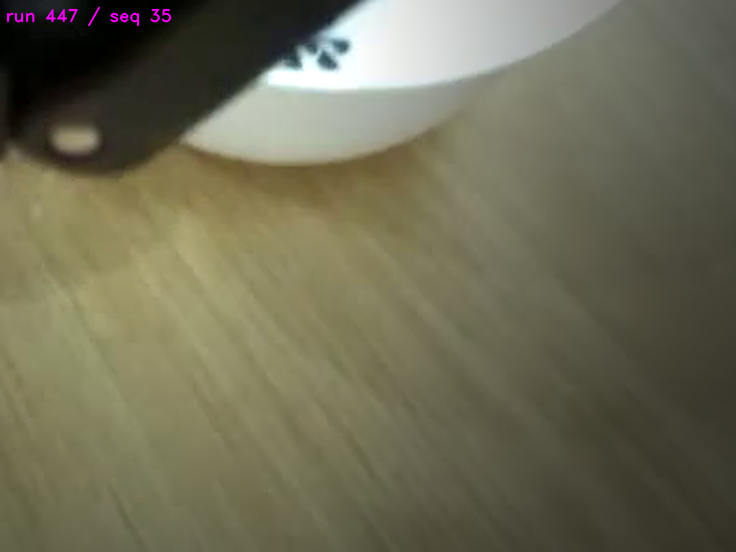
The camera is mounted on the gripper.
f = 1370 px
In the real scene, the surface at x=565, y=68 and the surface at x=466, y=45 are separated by 9.4 centimetres, point to point.
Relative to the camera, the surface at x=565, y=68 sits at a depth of 34.8 centimetres.
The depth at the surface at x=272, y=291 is 29.5 centimetres.
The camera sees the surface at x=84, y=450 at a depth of 26.4 centimetres.
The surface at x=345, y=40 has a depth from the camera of 25.6 centimetres.
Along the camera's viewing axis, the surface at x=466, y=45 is 25.8 centimetres out.
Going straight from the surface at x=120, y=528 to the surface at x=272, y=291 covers 6.5 centimetres.
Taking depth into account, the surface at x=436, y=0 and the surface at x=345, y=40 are 2.0 centimetres apart.
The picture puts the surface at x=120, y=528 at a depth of 25.6 centimetres.
